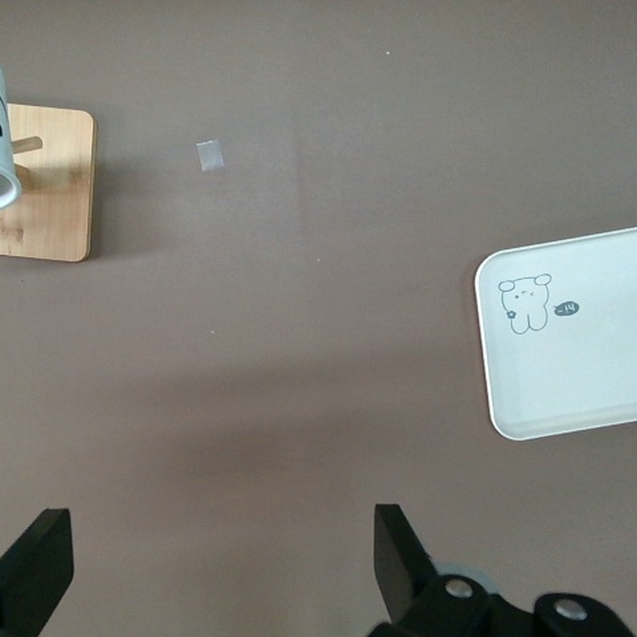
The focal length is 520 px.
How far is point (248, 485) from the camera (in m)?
0.600
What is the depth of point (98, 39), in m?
0.539
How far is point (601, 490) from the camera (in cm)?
60.0
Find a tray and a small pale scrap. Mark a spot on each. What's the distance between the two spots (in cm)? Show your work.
Tray: at (577, 312), depth ~ 57.3 cm
Small pale scrap: at (209, 149), depth ~ 55.4 cm
Difference in the image plane ~ 44.8 cm
Depth difference = 57.3 - 55.4 = 1.9 cm
Distance = sqrt(difference in the image plane**2 + depth difference**2) = sqrt(44.8**2 + 1.9**2) = 44.8 cm
